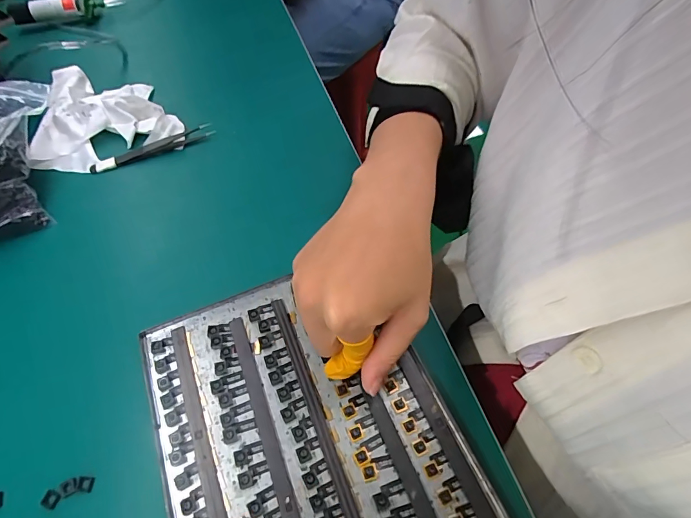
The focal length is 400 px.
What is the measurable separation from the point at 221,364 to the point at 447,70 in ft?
0.86

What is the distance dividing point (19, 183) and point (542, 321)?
0.42 m

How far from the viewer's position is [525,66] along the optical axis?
0.23m

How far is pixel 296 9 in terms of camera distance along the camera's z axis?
79.6cm

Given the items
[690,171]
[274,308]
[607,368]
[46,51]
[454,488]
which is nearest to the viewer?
[690,171]

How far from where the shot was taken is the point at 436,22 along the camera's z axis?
30.9 cm

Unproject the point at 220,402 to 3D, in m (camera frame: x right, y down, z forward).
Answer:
(-0.085, 0.097, 0.264)

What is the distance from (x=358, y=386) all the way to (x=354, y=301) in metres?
0.09

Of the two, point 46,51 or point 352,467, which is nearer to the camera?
point 352,467

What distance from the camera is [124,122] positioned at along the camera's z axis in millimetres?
397

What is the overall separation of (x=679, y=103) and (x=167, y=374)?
308mm

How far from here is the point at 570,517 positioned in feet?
0.93

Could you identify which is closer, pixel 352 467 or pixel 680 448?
pixel 680 448

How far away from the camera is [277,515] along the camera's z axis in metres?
0.23

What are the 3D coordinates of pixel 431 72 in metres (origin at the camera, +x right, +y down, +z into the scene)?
(0.060, -0.134, 0.296)

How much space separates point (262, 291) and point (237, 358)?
55 millimetres

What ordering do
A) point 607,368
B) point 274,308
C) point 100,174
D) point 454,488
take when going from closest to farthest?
1. point 607,368
2. point 454,488
3. point 274,308
4. point 100,174

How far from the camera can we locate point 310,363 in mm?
280

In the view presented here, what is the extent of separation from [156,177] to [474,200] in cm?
31.0

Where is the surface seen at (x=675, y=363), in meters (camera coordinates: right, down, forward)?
(0.126, 0.040, 0.169)

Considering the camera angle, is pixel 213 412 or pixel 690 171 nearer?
pixel 690 171

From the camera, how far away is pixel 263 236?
0.52m

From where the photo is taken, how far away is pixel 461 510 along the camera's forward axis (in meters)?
0.24
